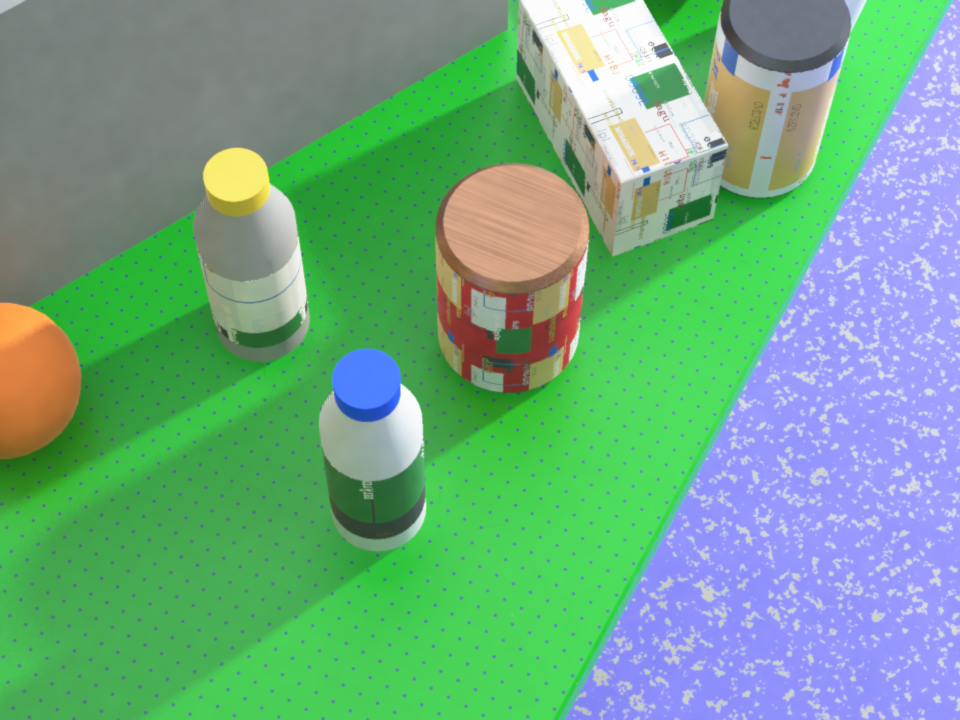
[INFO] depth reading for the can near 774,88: 981 millimeters
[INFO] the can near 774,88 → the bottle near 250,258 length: 276 millimeters
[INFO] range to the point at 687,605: 1822 millimeters
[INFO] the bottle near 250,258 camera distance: 936 millimeters
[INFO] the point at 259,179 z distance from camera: 912 millimeters
